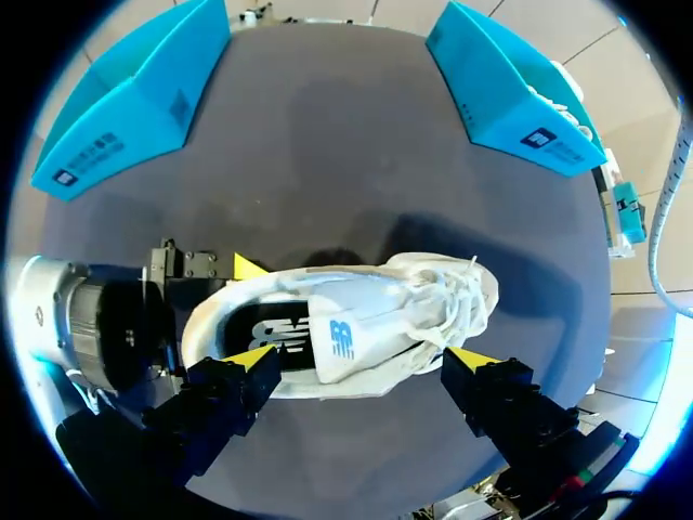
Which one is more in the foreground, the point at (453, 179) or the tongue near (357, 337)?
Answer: tongue near (357, 337)
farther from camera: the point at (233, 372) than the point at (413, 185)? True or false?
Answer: False.
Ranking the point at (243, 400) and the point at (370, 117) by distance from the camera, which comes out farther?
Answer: point at (370, 117)
